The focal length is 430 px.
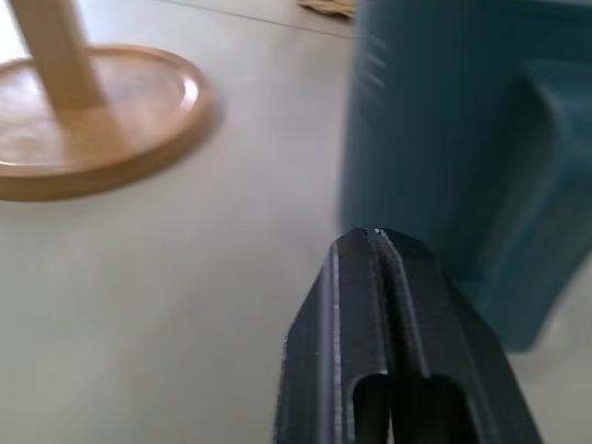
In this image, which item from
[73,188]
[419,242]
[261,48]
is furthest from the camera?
[261,48]

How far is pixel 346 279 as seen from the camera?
7.0 cm

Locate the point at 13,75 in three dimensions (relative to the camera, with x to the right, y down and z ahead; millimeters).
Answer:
(-151, -79, 234)

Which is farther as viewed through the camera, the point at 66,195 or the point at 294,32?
the point at 294,32

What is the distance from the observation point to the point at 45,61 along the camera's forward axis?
0.627 feet

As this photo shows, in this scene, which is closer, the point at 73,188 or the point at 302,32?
the point at 73,188

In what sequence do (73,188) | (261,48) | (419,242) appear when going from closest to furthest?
(419,242) → (73,188) → (261,48)

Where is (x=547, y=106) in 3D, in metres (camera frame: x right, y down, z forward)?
(0.045, -0.021, 0.075)

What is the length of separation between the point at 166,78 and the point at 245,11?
0.144 meters

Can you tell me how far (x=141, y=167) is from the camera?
0.187 meters

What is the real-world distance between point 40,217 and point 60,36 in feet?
0.271

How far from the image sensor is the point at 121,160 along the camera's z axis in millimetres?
181

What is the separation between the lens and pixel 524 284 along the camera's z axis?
0.091 meters

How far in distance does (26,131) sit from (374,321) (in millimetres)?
198

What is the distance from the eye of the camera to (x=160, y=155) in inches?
7.54

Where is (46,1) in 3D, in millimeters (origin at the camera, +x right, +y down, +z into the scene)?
(-104, -92, 180)

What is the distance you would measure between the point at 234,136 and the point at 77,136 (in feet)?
0.230

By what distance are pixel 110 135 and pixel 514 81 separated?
0.171m

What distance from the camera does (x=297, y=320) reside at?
0.069m

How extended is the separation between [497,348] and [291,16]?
0.331 m

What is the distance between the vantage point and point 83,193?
179 mm

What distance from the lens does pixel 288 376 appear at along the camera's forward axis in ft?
0.199
